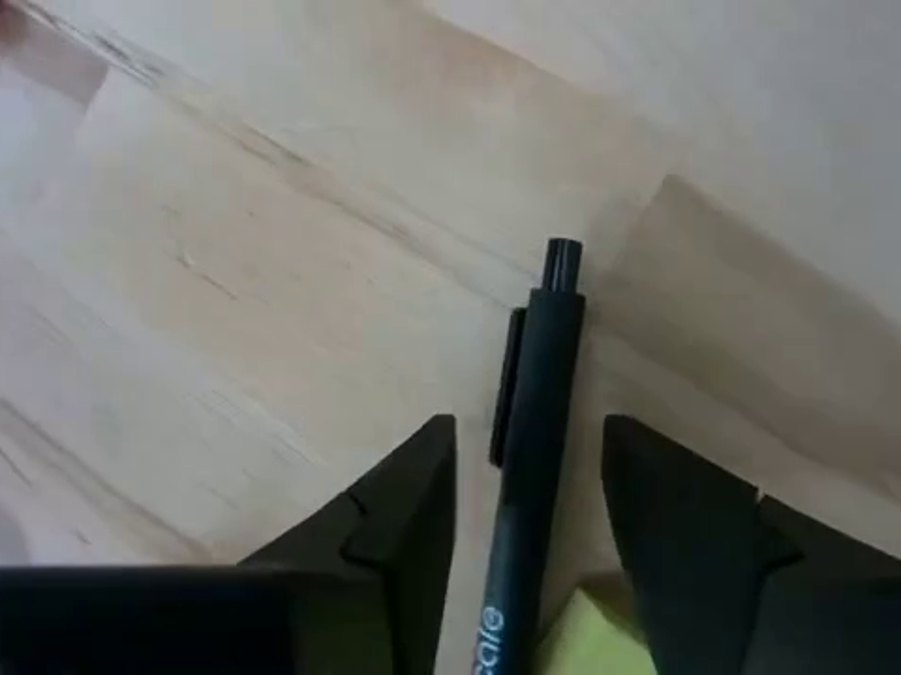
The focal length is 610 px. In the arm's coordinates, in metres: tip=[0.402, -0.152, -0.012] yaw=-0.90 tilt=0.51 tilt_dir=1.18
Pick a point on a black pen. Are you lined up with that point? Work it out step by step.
Black pen: at (547, 325)
Going straight down, the gripper lands at: (542, 448)
Gap right in the image: about 0.003 m
Gap up in the image: about 0.020 m
Image right, in the arm's axes = (cos(yaw), sin(yaw)) = (cos(-0.90), sin(-0.90)) = (0.622, -0.783)
Image up, in the arm's axes = (-sin(yaw), cos(yaw)) = (0.783, 0.622)
Move = gap right * image right + gap up * image up = 0.003 * (0.622, -0.783) + 0.020 * (0.783, 0.622) = (0.018, 0.010) m
New position = tip + move = (0.402, -0.152) + (0.018, 0.010) = (0.420, -0.142) m
Length of the move = sqrt(0.018^2 + 0.010^2) = 0.021 m
Lined up (within 0.02 m)? 0.021 >= 0.02, so no
